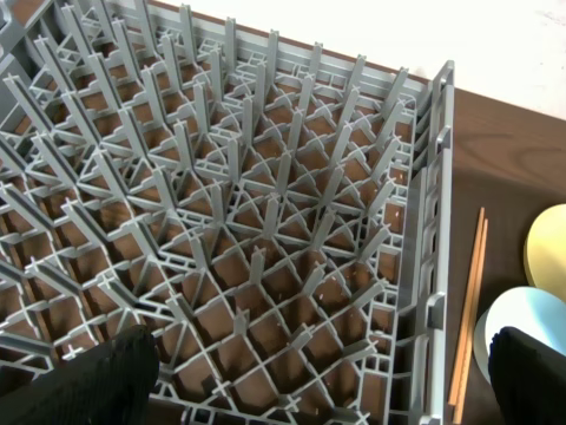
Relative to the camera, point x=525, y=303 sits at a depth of 378 mm.
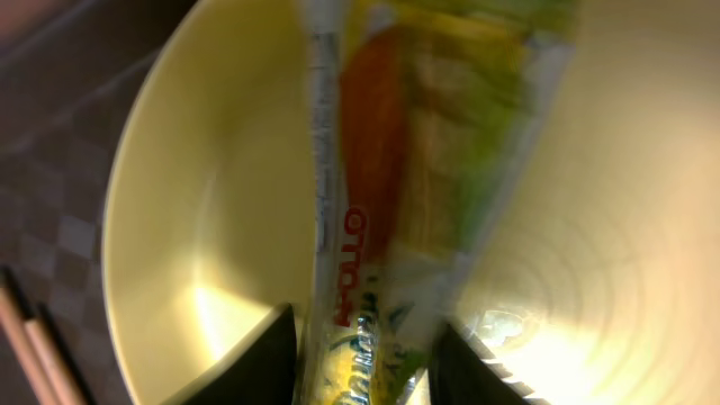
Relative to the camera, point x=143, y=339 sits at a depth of 97 mm.
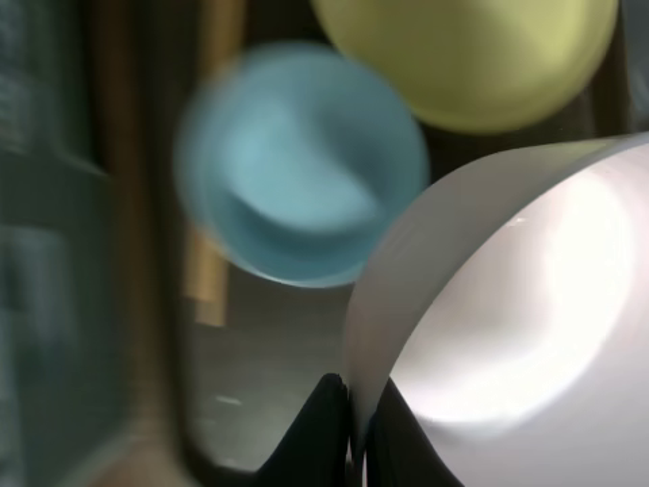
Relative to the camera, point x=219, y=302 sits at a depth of 265 mm.
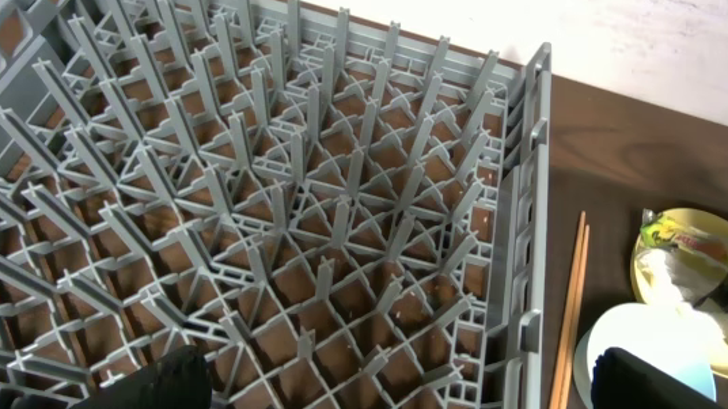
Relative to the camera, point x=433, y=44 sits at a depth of 555 mm.
